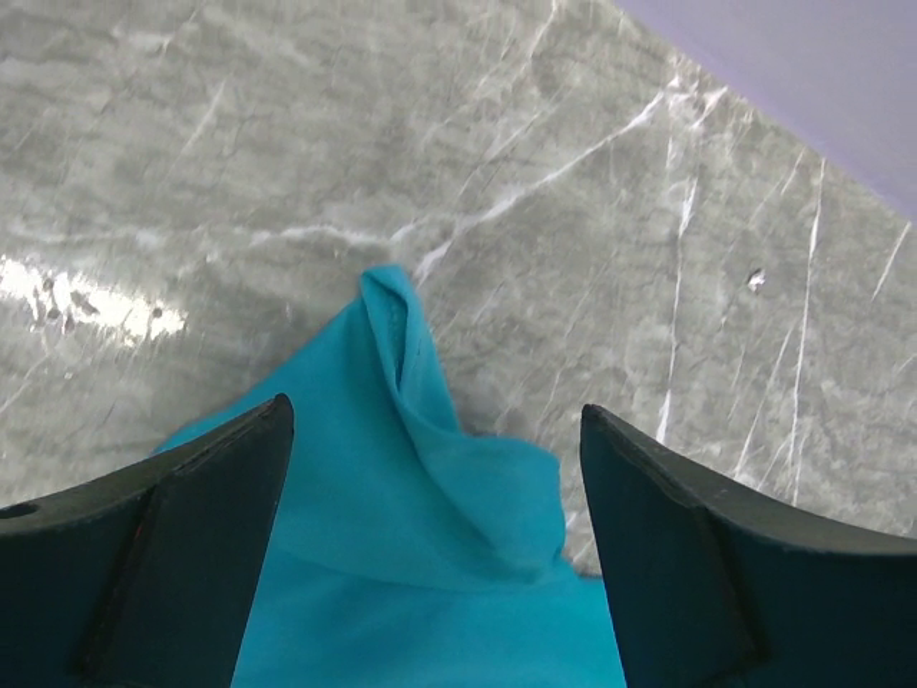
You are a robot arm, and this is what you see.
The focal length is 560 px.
1. Estimate how far the teal cloth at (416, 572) sits to the left or right of the gripper tips. Report lengths in mm. Answer in JSON. Positive means left.
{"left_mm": 10}
